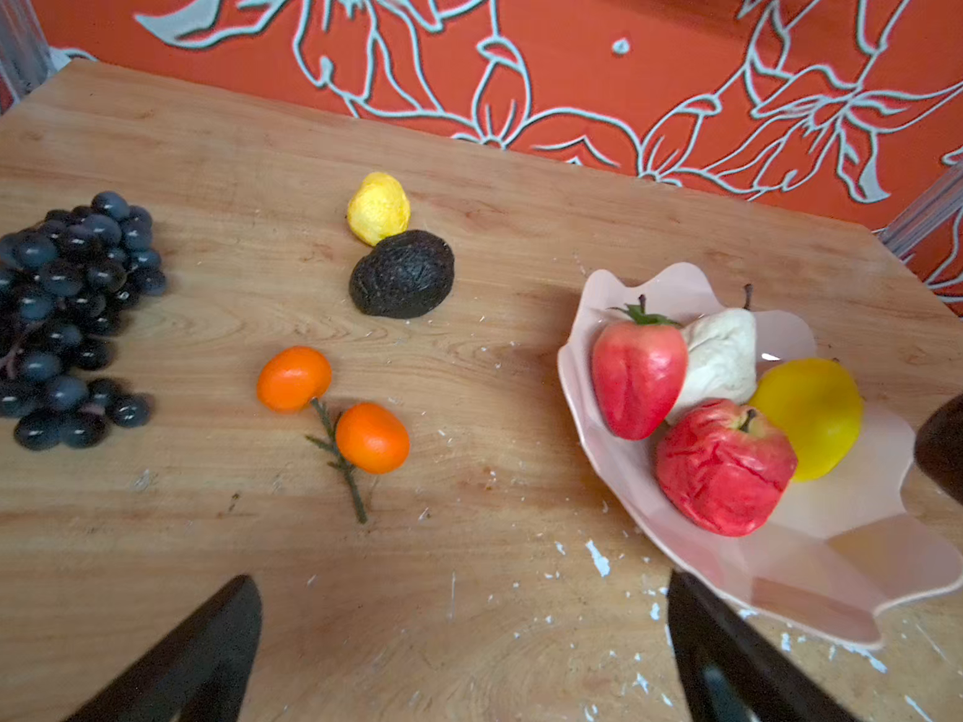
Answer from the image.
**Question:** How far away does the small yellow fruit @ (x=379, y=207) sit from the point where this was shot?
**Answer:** ~0.344 metres

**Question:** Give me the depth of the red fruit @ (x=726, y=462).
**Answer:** ~0.238 metres

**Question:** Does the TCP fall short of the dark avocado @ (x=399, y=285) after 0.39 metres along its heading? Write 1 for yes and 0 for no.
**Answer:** 0

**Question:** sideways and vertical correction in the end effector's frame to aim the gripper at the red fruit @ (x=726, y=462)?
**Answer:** right: 0.153 metres and down: 0.069 metres

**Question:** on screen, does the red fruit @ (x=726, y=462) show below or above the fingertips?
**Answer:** above

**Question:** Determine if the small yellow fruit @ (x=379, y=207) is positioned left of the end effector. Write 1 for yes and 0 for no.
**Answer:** 1

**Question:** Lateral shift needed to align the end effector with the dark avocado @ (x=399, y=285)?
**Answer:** left: 0.040 metres

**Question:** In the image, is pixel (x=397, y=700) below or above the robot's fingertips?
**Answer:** below

